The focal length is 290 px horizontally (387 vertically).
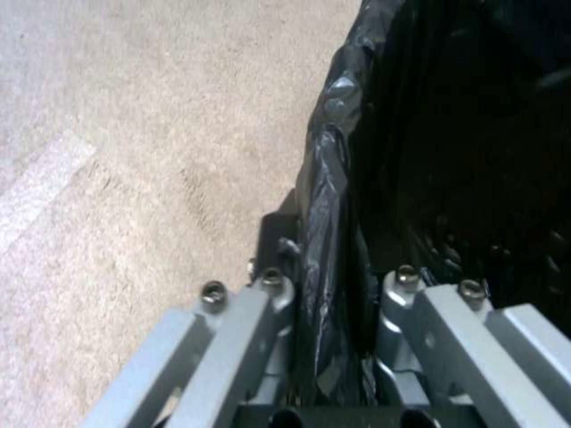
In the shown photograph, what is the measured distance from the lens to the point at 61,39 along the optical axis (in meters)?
0.397

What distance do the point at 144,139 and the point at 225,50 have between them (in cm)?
15.0

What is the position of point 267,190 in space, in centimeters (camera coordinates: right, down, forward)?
(-2.0, -2.5, 35.6)

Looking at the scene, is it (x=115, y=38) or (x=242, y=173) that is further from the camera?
(x=115, y=38)

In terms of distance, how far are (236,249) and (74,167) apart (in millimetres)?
208

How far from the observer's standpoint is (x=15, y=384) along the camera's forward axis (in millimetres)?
273

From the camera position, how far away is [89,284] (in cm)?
30.5

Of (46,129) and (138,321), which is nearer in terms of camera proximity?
(138,321)

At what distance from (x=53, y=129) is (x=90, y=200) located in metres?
0.093

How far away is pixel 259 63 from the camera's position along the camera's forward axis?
1.362ft

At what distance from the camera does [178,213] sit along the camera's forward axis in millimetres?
337

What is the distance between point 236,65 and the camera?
410 millimetres

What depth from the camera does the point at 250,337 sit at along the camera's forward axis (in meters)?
0.076

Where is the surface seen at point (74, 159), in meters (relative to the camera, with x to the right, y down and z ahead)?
(-0.252, -0.052, 0.346)

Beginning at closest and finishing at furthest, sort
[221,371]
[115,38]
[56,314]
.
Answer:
[221,371], [56,314], [115,38]

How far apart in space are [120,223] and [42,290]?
88 mm

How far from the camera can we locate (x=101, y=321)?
0.971ft

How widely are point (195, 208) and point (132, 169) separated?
0.087m

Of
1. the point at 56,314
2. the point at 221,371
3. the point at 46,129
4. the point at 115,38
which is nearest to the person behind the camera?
the point at 221,371

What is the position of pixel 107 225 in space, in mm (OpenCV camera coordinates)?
(-199, 7, 326)

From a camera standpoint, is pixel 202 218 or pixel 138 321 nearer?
pixel 138 321

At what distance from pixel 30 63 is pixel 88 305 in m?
0.269

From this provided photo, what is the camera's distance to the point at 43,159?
0.342 metres
